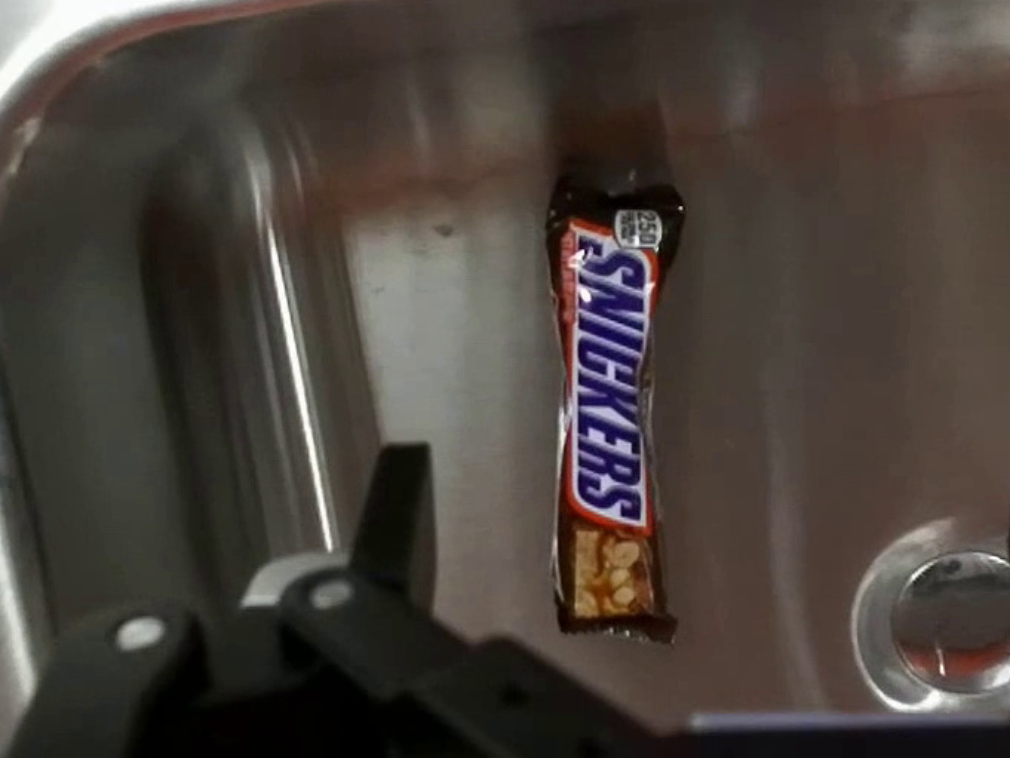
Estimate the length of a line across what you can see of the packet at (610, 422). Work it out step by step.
Physical size ≈ 12.4 cm
Endpoints: (606, 632), (616, 194)
Size in pixels = √((616 - 606)² + (632 - 194)²) = 438 px
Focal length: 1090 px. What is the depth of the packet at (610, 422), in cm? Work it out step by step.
Depth = focal length · physical size / size in pixels = 1090 · 12.4 / 438 = 30.9 cm
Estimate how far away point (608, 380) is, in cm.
29.9
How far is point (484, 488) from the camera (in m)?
0.321
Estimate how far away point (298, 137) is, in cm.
30.5
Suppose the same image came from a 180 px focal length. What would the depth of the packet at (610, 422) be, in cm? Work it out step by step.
Depth = focal length · physical size / size in pixels = 180 · 12.4 / 438 = 5.1 cm
